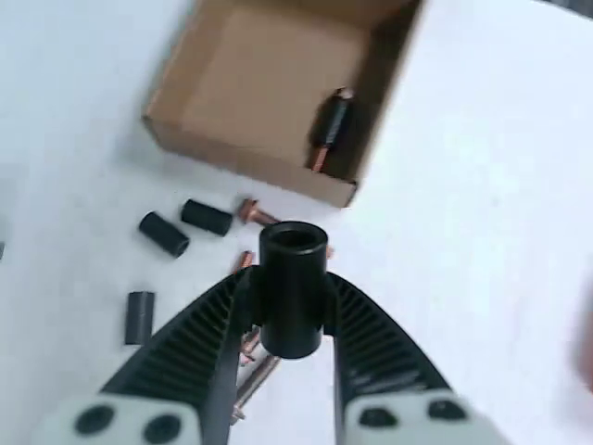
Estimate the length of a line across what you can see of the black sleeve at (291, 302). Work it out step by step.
Physical size ≈ 4.4 cm
Edges: (288, 359), (296, 222)
Size in the image = √((296 - 288)² + (359 - 222)²) = 137 px
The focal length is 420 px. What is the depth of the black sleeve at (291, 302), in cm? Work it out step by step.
Depth = focal length × physical size / size in the image = 420 × 4.4 / 137 = 13.5 cm
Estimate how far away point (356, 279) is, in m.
0.299
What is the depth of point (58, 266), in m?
0.296
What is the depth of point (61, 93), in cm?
32.6
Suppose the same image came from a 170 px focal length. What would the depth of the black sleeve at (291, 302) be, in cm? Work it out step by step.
Depth = focal length × physical size / size in the image = 170 × 4.4 / 137 = 5.5 cm
